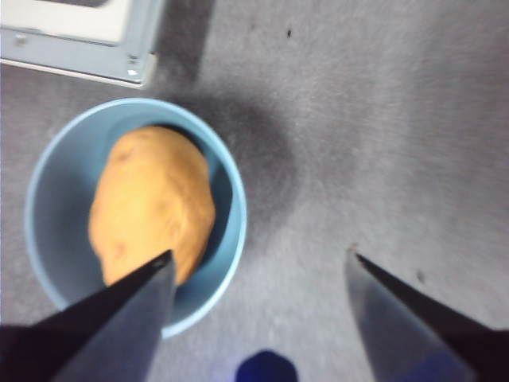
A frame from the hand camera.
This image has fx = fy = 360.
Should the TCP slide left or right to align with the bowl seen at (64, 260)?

Left.

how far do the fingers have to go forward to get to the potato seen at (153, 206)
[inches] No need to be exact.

2 inches.

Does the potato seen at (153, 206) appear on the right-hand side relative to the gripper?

No.

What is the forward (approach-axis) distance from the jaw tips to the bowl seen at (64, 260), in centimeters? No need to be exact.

6 centimeters.

